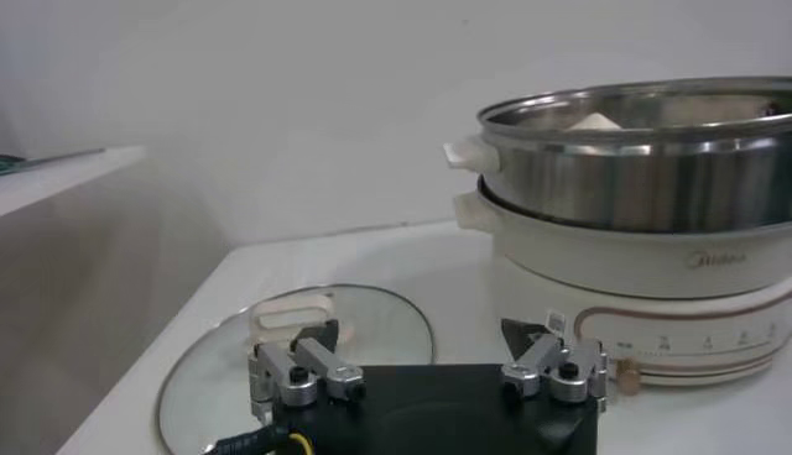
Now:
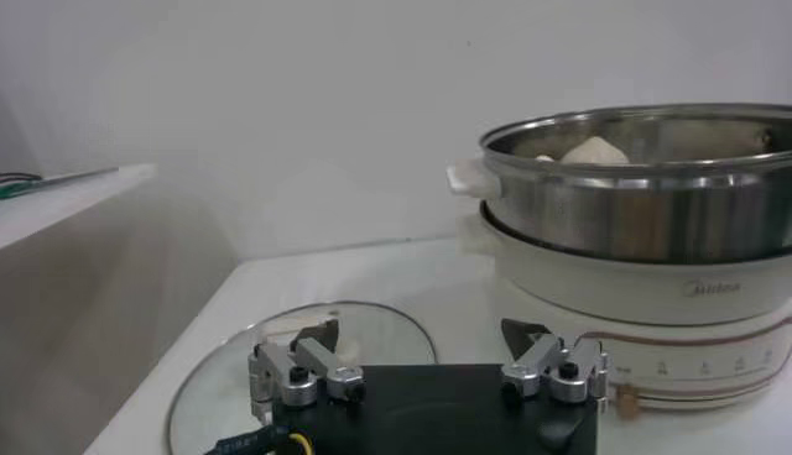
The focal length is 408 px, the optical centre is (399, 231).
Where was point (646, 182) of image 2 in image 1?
[649, 148]
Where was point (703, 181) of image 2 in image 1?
[708, 145]
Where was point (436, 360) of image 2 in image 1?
[433, 347]
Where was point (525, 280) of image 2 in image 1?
[523, 256]
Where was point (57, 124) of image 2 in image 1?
[42, 105]
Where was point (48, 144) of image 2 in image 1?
[34, 126]
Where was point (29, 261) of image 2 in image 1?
[16, 247]
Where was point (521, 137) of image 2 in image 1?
[519, 115]
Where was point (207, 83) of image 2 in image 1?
[197, 63]
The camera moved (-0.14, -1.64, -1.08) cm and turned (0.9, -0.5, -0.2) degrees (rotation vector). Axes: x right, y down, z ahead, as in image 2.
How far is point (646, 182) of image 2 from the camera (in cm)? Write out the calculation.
In image 1: (649, 148)
Lens distortion: small
Without the rotation = (649, 148) rotated by (-0.9, 0.5, 0.2) degrees = (653, 155)
Parallax in y = 155 - 182 = -27 px
Pixels from centre = 155 - 231 = -76 px
Depth = (focal length · move down - pixels from centre · move ahead) / parallax = (408 · (-1.64) - (-76) · (-1.08)) / (-27) = (-669.12 - 82.08) / (-27) = -751.2 / (-27) = 27.8 cm
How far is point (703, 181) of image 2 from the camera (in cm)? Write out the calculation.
In image 1: (708, 145)
Lens distortion: small
Without the rotation = (708, 145) rotated by (-0.9, 0.5, 0.2) degrees = (713, 152)
Parallax in y = 152 - 181 = -29 px
Pixels from centre = 152 - 231 = -79 px
Depth = (focal length · move down - pixels from centre · move ahead) / parallax = (408 · (-1.64) - (-79) · (-1.08)) / (-29) = (-669.12 - 85.32) / (-29) = -754.44 / (-29) = 26.0 cm
